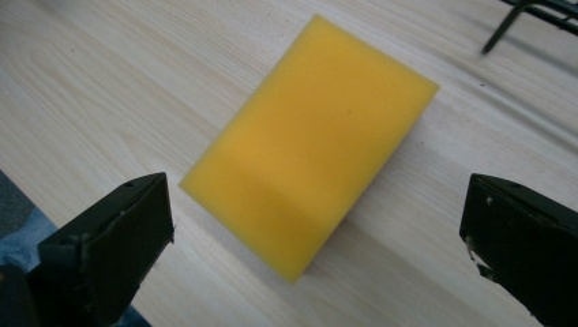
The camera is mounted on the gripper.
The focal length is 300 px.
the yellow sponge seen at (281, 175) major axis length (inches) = 4.2
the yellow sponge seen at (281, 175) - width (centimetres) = 6.7
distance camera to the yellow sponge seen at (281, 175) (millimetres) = 132
